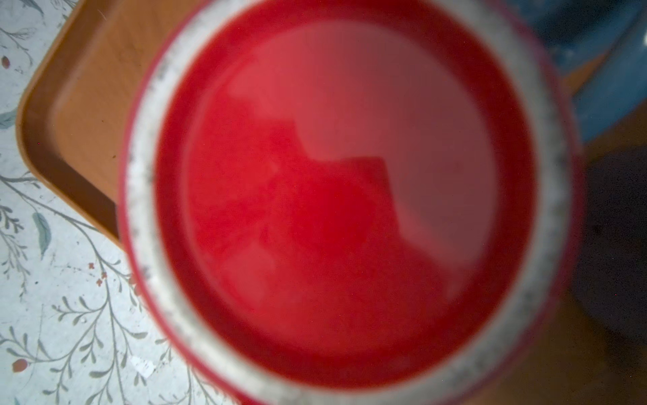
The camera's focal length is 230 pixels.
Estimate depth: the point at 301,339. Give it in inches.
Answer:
approx. 1.9 inches
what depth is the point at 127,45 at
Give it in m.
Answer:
approx. 0.135 meters
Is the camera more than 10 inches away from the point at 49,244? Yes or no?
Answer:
no
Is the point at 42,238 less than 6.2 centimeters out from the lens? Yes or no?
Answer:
no
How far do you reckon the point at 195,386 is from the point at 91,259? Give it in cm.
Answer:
approx. 9.3 centimeters
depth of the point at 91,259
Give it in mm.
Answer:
approx. 136 millimeters
